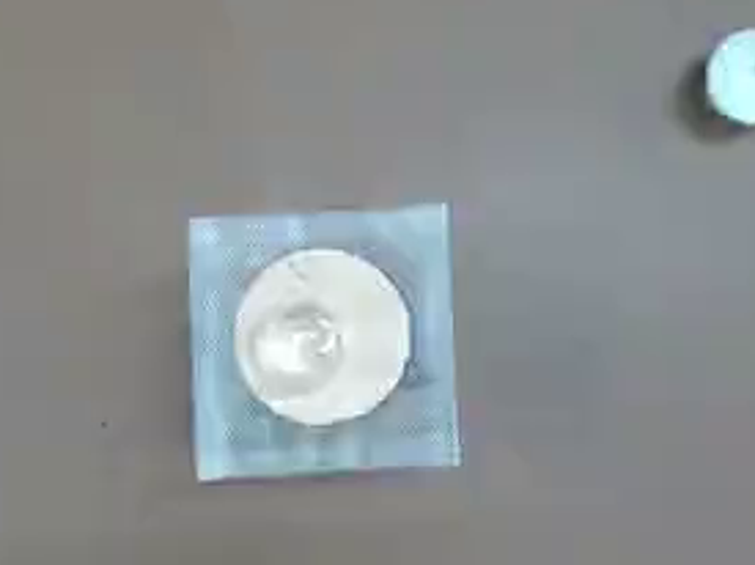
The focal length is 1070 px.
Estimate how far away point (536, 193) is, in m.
0.624
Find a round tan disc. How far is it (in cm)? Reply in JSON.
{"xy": [325, 333], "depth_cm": 50.2}
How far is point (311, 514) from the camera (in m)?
0.637
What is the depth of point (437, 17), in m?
0.624
